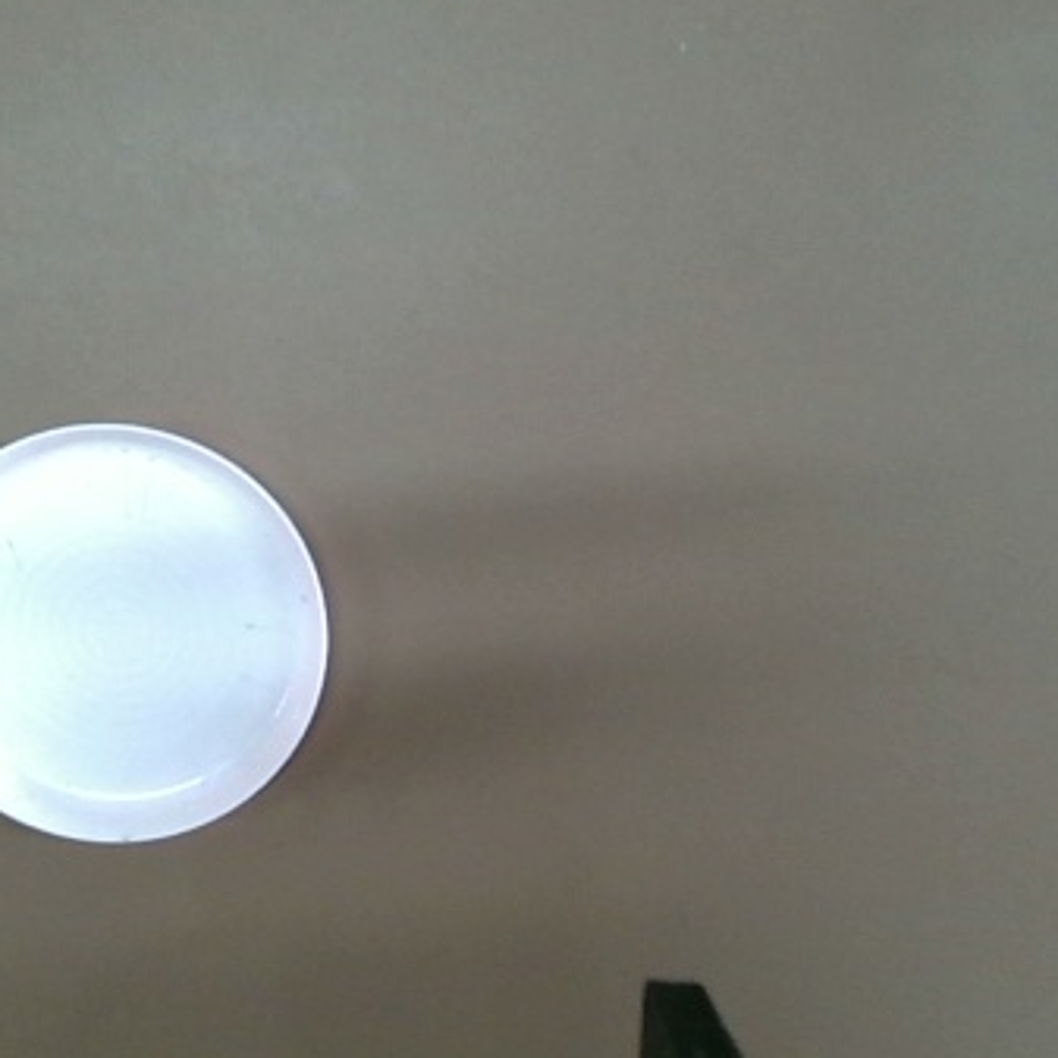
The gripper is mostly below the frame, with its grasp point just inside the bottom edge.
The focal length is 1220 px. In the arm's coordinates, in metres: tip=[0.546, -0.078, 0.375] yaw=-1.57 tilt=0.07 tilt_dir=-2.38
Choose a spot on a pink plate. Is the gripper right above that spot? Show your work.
Pink plate: at (108, 635)
Spot straight below the gripper: (302, 568)
Error right in the image ≈ -0.086 m
Error up in the image ≈ -0.031 m
Image right, in the arm's axes = (cos(yaw), sin(yaw)) = (cos(-1.57), sin(-1.57)) = (0.001, -1.000)
Image up, in the arm's axes = (-sin(yaw), cos(yaw)) = (1.000, 0.001)
Move = error right · image right + error up · image up = -0.086 · (0.001, -1.000) + (-0.031) · (1.000, 0.001) = (-0.031, 0.086) m
Goal = tip + move = (0.546, -0.078) + (-0.031, 0.086) = (0.515, 0.008) m
Length of the move = √((-0.031)² + 0.086²) = 0.091 m
Lined up (within 0.02 m)? 0.091 ≥ 0.02, so no
